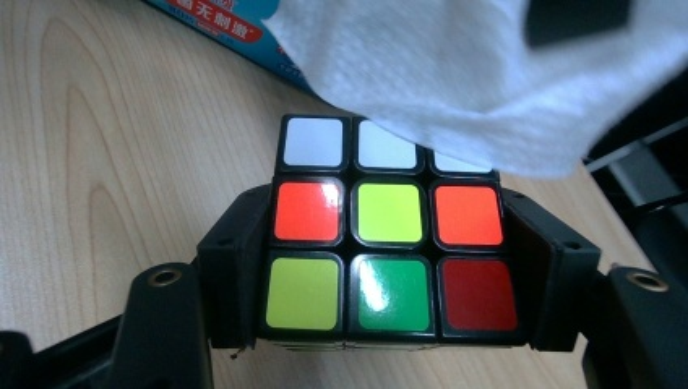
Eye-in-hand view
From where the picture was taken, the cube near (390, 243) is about 0.07 m away.
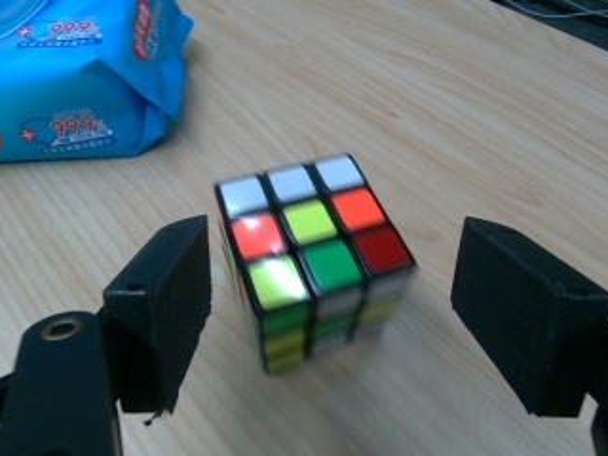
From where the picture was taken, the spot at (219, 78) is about 0.28 m away.
